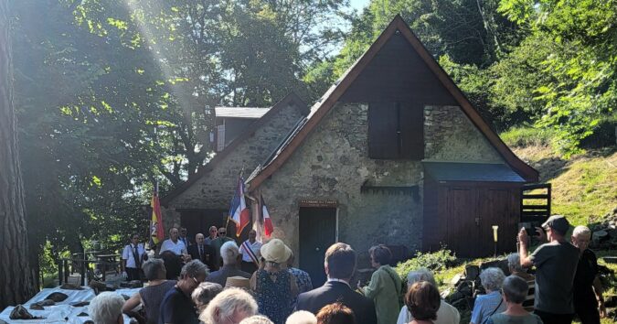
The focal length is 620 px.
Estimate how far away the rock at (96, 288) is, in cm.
1069.5
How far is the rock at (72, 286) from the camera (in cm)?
1071.1
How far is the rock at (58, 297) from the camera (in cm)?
953.1
